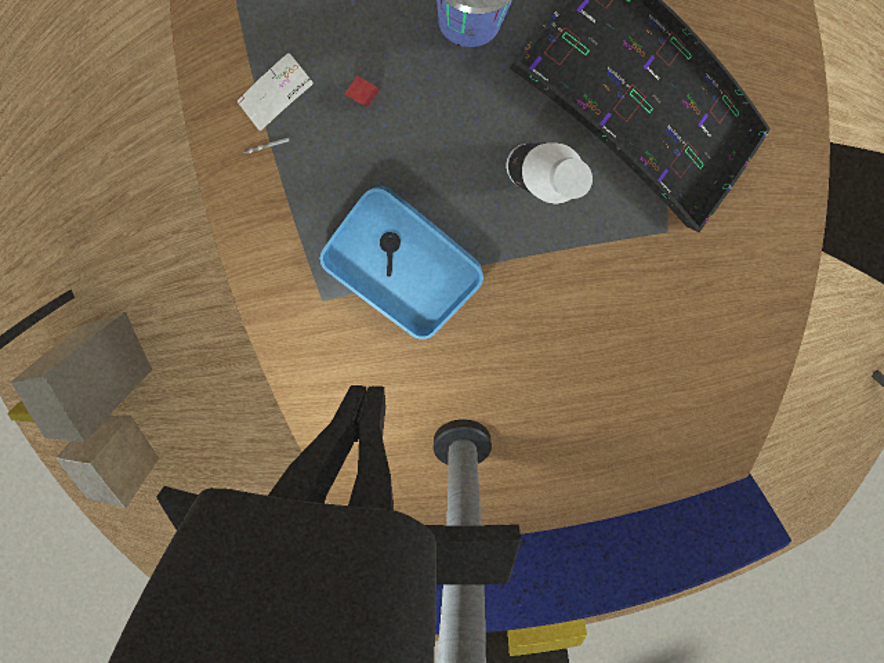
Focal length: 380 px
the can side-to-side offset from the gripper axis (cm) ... 5 to the right
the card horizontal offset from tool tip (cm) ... 16 to the left
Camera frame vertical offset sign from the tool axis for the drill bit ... up
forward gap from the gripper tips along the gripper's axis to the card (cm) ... 29
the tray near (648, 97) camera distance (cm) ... 34
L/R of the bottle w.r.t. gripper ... right
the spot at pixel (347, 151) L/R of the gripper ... left
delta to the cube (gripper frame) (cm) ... 5 to the left, 18 up, 27 forward
